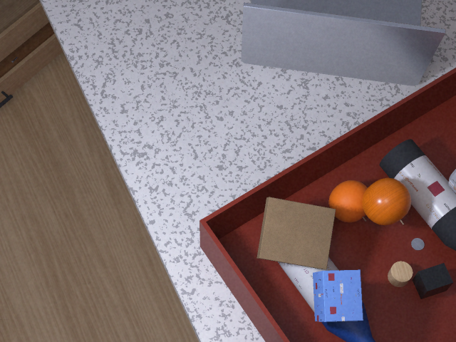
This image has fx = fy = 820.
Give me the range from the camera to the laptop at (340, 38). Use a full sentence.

In camera coordinates, the laptop at (340, 38) has a depth of 1.48m.

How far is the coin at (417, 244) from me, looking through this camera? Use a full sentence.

As far as I can tell, the coin at (417, 244) is 1.47m from the camera.

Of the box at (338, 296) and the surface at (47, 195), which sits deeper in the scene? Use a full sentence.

Of the two, the box at (338, 296) and the surface at (47, 195), the farther is the surface at (47, 195).

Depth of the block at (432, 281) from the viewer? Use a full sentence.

Looking through the camera, the block at (432, 281) is about 1.40m away.

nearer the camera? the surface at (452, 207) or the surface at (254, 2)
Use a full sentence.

Comparing how far the surface at (452, 207) and the surface at (254, 2) are from the camera, the nearer is the surface at (452, 207).

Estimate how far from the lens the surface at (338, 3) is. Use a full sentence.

From where the picture was taken, the surface at (338, 3) is about 1.70m away.

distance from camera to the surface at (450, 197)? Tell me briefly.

The surface at (450, 197) sits 1.44m from the camera.

